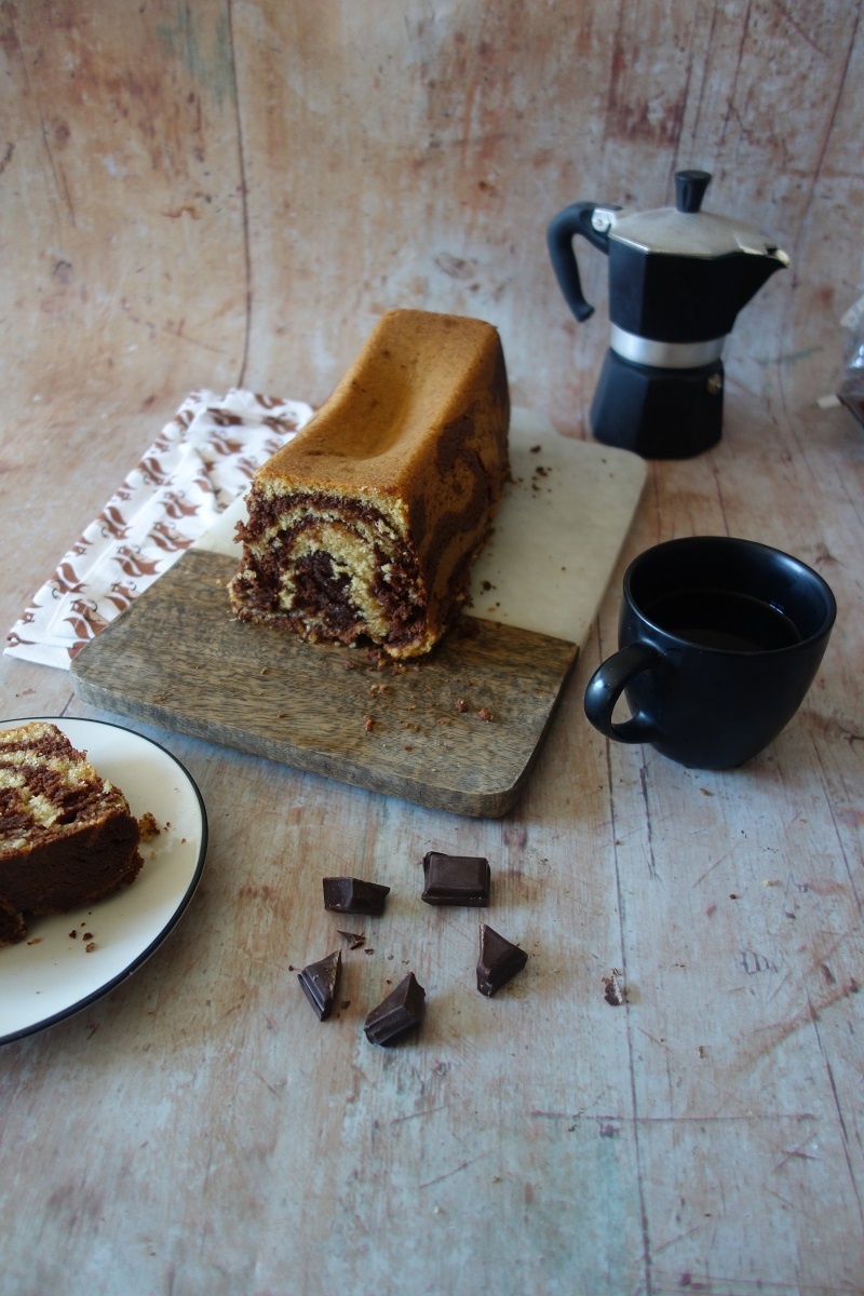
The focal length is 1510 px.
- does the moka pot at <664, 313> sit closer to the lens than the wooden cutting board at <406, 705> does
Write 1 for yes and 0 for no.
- 0
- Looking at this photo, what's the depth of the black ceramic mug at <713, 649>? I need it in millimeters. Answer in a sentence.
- From the viewpoint of this photo, the black ceramic mug at <713, 649> is 619mm away.
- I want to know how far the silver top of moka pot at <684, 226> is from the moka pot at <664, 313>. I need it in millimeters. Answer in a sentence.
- A string stretched from the silver top of moka pot at <684, 226> to the moka pot at <664, 313> would measure 49mm.
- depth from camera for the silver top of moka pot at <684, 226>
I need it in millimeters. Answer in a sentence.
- The distance from the camera to the silver top of moka pot at <684, 226> is 818mm.
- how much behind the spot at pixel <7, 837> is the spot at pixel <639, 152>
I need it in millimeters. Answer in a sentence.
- Depth-wise, the spot at pixel <639, 152> exceeds the spot at pixel <7, 837> by 324mm.
